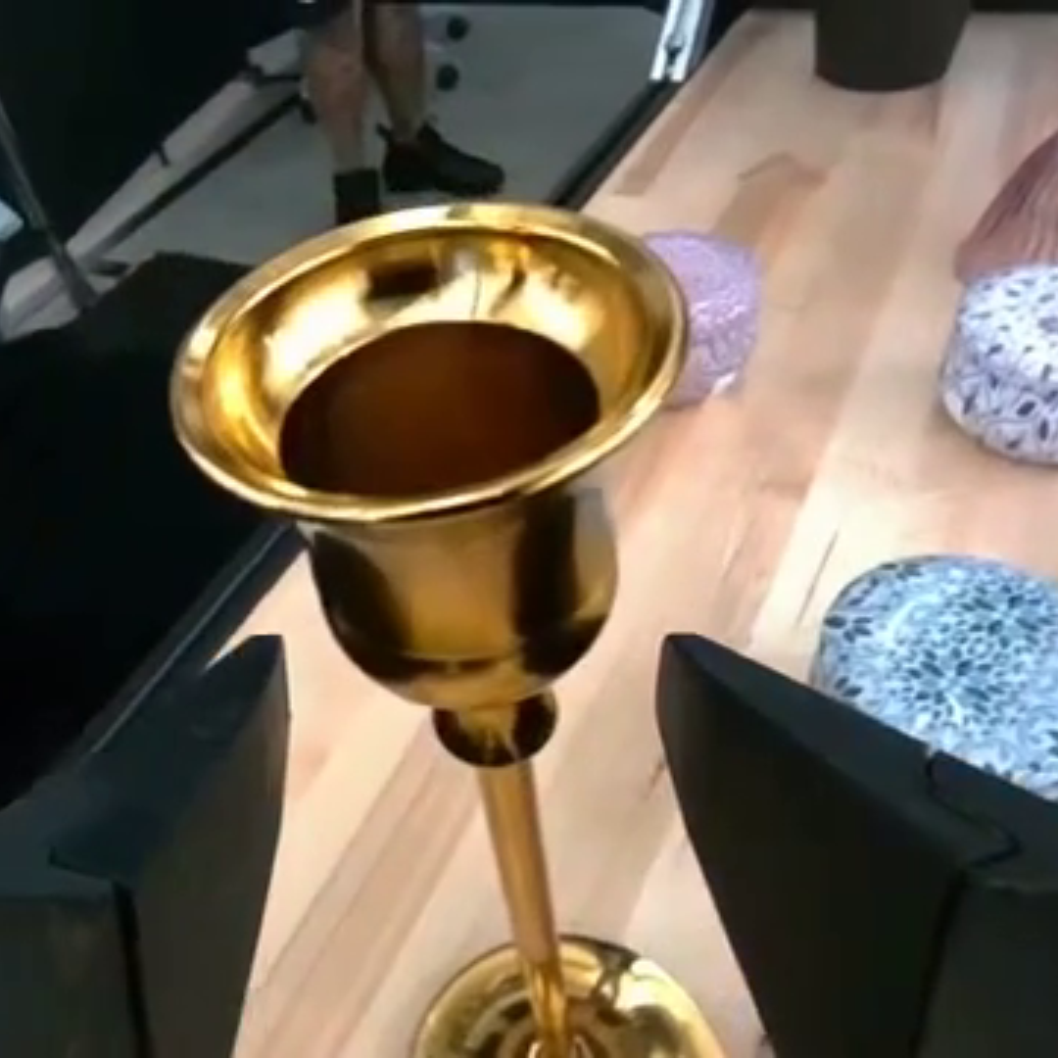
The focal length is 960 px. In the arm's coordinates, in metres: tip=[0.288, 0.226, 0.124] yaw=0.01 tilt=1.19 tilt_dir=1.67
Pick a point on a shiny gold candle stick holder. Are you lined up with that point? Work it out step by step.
Shiny gold candle stick holder: pixel (439, 442)
Spot straight below the gripper: below the picture
Offset right in the picture ≈ 0.000 m
Offset up in the picture ≈ 0.008 m
Picture right, in the arm's axes = (cos(yaw), sin(yaw)) = (cos(0.01), sin(0.01)) = (1.000, 0.010)
Picture up, in the arm's axes = (-sin(yaw), cos(yaw)) = (-0.010, 1.000)
Move = offset right × picture right + offset up × picture up = 0.000 × (1.000, 0.010) + 0.008 × (-0.010, 1.000) = (0.000, 0.008) m
Target = tip + move = (0.288, 0.226) + (0.000, 0.008) = (0.288, 0.234) m
Length of the move = √(0.000² + 0.008²) = 0.008 m
Lined up (within 0.02 m)? 0.008 < 0.02, so yes
